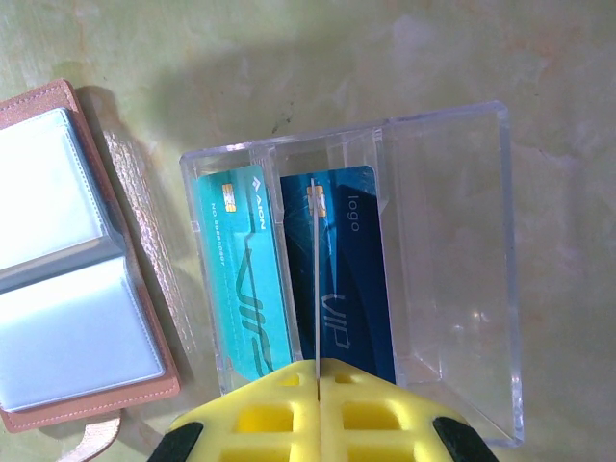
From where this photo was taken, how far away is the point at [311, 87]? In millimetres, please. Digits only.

163

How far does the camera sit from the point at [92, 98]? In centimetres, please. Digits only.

17.4

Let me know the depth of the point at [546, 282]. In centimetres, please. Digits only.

16.6

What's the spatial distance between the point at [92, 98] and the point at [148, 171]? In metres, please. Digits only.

0.043

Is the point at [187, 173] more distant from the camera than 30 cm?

no

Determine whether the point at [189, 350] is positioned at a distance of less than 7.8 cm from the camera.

no

